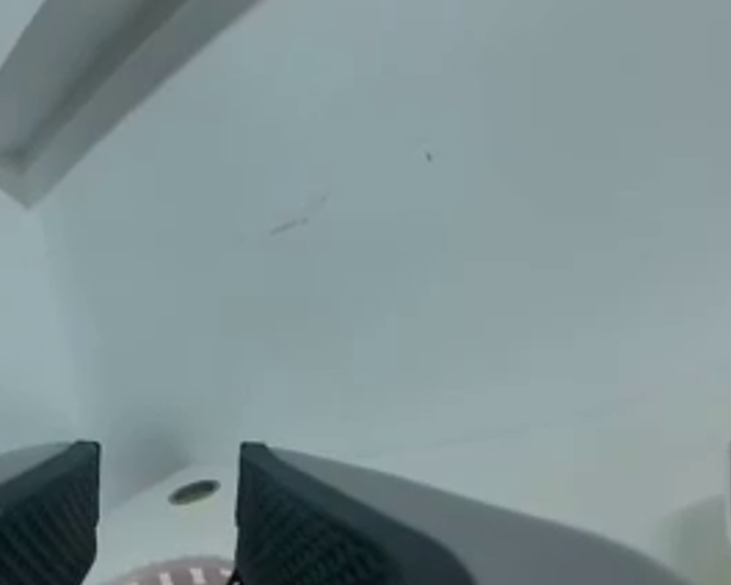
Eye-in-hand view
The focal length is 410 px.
(1) What depth does the camera see the point at x=62, y=238 at (mm)? Number only.
Solution: 653
(2) Range to the point at x=183, y=222 (mm)? Number only.
Solution: 552
(3) Can you measure the point at x=354, y=258 to the point at x=456, y=73 (mm)? Number only.
Solution: 225
(4) Which is farther out, the point at x=324, y=324 or the point at x=142, y=373?
Solution: point at x=142, y=373
(5) If I drew a straight line from the point at x=142, y=373 to the point at x=62, y=238, how long would it be (mm)? Number only.
Solution: 332
(6) What's the 3D distance the point at x=324, y=324 to the point at x=398, y=4 (mm)? Number only.
Solution: 375
(7) What is the distance between the camera and the point at x=456, y=73 (mm)? Number only.
Solution: 424
(8) From the camera, how far is the point at x=398, y=4 (mm)? Number only.
Solution: 426
